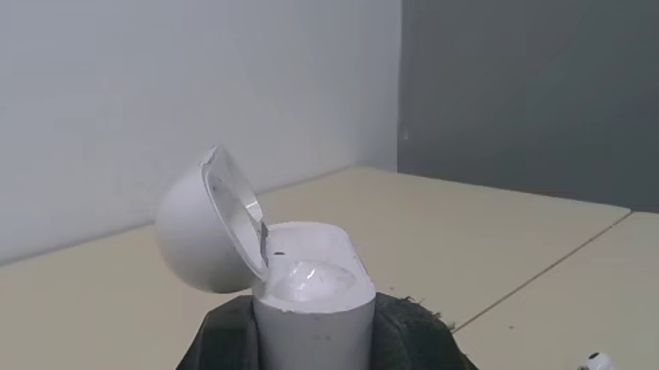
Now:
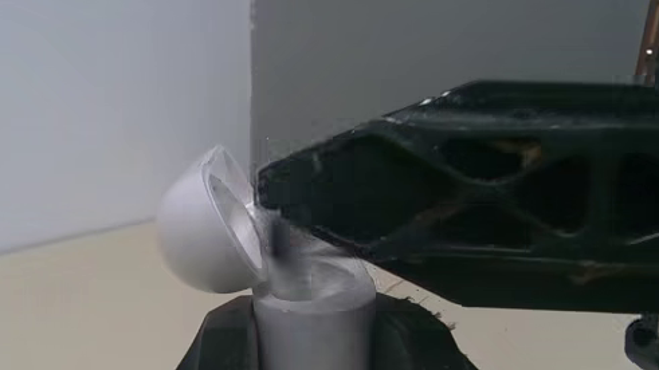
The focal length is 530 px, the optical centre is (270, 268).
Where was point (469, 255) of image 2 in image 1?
moved
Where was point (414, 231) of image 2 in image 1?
moved
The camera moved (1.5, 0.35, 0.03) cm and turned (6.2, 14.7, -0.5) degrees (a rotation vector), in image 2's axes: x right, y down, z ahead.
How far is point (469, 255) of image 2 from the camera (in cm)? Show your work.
In image 1: it moved, so can't triangulate
Depth by eye: about 7.2 cm
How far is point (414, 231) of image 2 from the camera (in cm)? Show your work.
In image 1: it moved, so can't triangulate
Depth by eye: about 7.5 cm
